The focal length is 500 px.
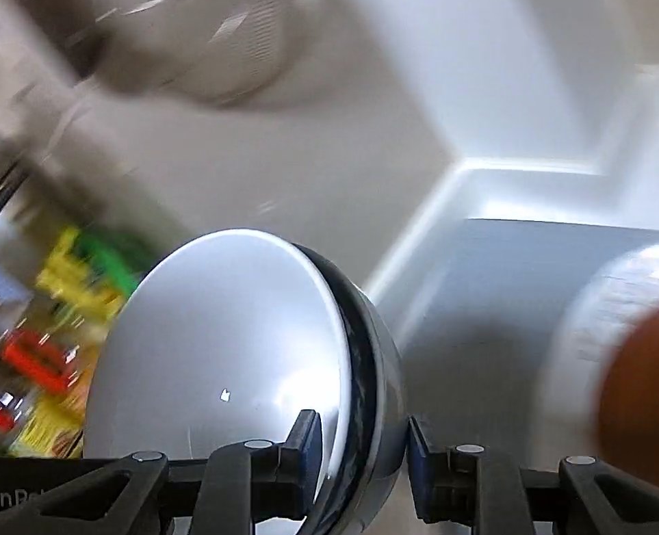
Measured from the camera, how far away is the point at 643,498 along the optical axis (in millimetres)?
64

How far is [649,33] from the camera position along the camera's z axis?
36.3 cm

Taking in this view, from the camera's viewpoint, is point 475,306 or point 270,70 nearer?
point 270,70

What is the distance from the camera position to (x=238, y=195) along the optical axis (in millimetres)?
368

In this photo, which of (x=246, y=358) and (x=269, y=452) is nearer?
(x=269, y=452)

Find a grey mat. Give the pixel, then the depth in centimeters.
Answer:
[489, 281], 42.0 centimeters

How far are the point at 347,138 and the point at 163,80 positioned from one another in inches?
6.31

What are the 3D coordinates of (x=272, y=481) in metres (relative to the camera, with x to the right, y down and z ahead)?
(-0.012, 0.041, 0.093)

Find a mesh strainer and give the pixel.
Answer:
(196, 7)

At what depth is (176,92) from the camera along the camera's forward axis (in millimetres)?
322

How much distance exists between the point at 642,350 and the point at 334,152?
27.3 centimetres

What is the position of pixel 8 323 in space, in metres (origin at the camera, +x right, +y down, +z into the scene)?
(-0.411, 0.064, 0.559)

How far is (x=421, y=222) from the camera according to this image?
463 mm

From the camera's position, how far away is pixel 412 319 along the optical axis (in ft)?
1.486

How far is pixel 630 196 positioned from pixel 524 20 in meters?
0.185

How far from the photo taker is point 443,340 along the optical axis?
1.367ft

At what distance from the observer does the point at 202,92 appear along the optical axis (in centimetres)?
32.7

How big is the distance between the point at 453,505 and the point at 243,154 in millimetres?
314

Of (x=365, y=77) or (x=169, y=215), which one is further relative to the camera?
(x=365, y=77)
